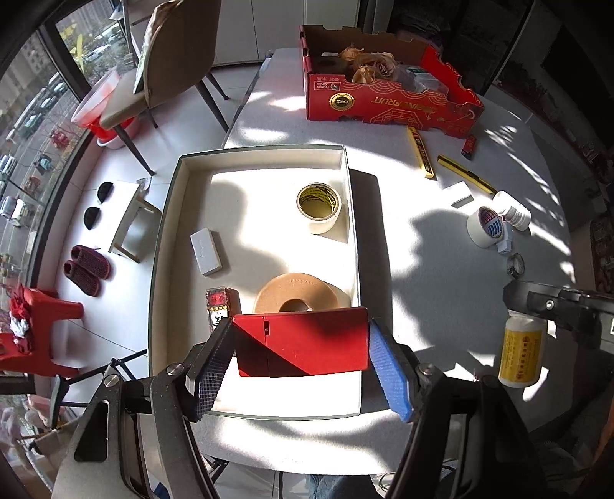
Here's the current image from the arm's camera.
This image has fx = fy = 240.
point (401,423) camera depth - 20.3 centimetres
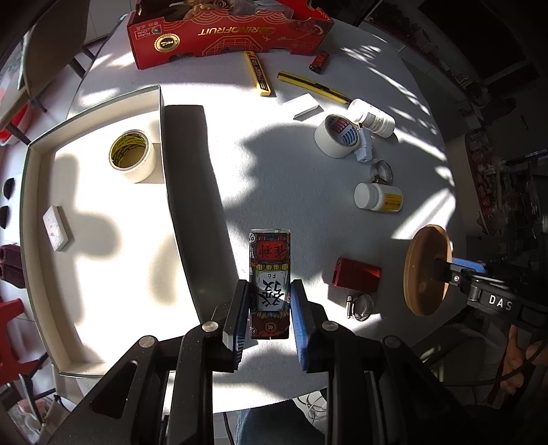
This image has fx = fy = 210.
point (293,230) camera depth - 22.7 centimetres
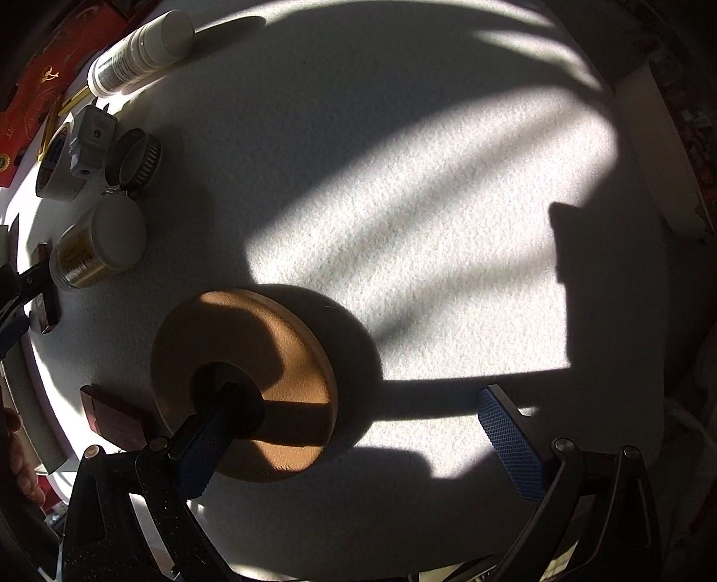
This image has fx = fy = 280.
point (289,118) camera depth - 12.6 centimetres
